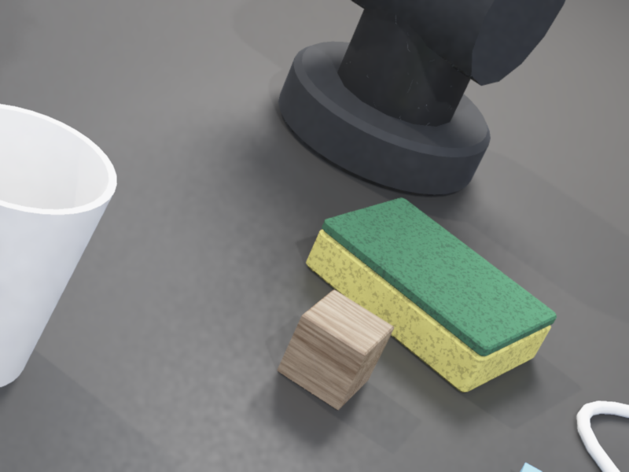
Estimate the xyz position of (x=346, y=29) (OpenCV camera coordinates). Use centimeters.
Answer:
(2.4, -15.3, 100.9)

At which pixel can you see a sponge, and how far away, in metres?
[431, 292], 0.668 metres

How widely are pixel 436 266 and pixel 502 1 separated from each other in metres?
0.16

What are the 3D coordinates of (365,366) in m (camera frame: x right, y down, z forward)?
(0.023, 0.058, 0.608)

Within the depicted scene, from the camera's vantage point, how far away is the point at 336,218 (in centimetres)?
69.5

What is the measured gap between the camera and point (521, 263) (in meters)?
0.80

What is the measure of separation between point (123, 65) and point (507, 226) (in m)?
0.25

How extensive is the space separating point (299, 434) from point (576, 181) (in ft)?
1.35

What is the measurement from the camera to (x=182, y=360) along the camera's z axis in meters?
0.60

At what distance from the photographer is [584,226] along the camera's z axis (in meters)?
0.87

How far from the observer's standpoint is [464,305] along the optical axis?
669 mm

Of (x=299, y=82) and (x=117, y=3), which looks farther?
(x=117, y=3)

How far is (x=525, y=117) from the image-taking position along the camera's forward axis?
994 mm

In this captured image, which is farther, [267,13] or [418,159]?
[267,13]

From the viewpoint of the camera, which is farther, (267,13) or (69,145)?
(267,13)

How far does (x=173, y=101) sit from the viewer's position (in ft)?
2.64

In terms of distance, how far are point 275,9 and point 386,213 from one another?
317mm

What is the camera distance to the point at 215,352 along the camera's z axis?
612mm
